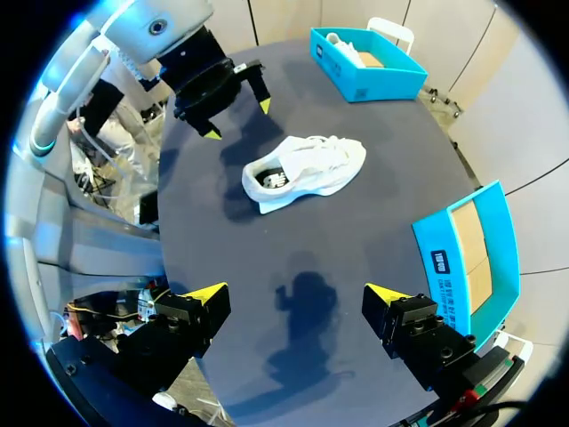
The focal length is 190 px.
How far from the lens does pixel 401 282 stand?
376 millimetres

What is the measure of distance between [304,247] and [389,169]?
0.300m

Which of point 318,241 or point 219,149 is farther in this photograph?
point 219,149

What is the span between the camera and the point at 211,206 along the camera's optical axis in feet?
1.424

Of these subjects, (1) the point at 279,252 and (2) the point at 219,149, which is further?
(2) the point at 219,149

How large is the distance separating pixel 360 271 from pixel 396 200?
0.198 meters

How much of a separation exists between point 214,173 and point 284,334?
0.437 metres

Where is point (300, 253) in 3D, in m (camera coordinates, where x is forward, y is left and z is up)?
(0.402, -0.009, -0.075)

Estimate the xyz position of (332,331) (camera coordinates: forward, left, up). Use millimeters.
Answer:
(359, -78, -252)

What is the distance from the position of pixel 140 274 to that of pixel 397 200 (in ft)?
3.298

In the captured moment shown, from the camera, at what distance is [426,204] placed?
41.5 centimetres

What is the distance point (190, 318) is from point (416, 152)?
0.605m

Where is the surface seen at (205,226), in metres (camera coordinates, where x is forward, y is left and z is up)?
(0.423, 0.224, -0.019)

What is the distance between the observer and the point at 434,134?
0.465 meters

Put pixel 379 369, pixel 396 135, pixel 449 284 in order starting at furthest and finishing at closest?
pixel 396 135, pixel 379 369, pixel 449 284

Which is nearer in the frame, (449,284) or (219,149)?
(449,284)

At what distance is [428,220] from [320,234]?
9.67 inches

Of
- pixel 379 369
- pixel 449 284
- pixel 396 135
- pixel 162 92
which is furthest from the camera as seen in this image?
pixel 162 92

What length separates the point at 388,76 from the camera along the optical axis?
0.390 metres

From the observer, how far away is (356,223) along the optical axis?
41.1 centimetres

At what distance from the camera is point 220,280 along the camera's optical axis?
39.4cm

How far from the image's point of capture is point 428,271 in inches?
14.35

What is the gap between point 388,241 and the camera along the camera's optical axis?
399mm
